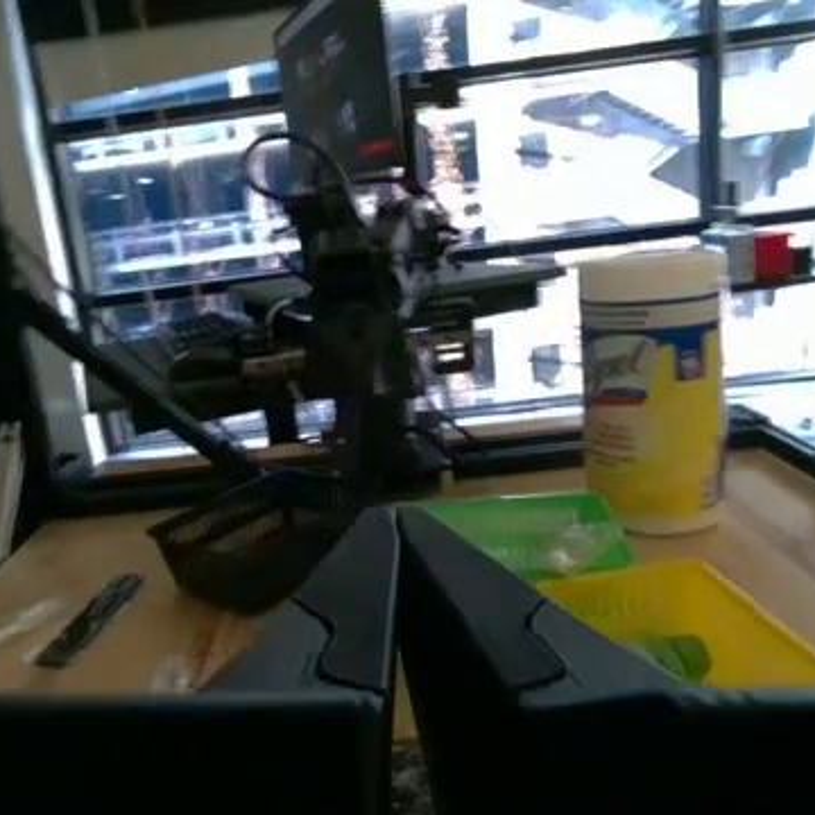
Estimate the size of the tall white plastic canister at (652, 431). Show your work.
Physical size ≈ 21.0 cm
Edges: (652, 252), (652, 533)
Apparent size = 533 - 252 = 281 px
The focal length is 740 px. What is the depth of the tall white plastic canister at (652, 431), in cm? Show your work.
Distance = focal length · physical size / apparent size = 740 · 21.0 / 281 = 55.3 cm
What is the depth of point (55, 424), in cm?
75.9
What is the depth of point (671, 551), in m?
0.540
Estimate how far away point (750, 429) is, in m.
0.723
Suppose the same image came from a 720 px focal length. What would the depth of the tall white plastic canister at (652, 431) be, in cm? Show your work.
Distance = focal length · physical size / apparent size = 720 · 21.0 / 281 = 53.8 cm
